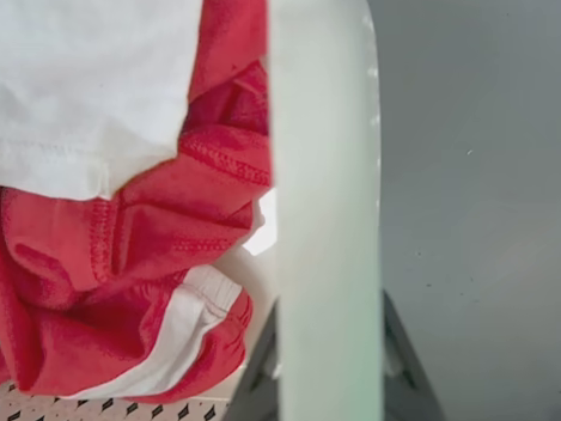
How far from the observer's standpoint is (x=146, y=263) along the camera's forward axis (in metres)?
0.222

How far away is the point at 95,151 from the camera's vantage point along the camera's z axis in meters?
0.208

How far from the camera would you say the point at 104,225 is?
0.694ft

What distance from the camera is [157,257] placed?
0.732 feet

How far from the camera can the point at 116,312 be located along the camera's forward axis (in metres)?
0.231

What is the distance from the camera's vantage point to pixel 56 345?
0.221m
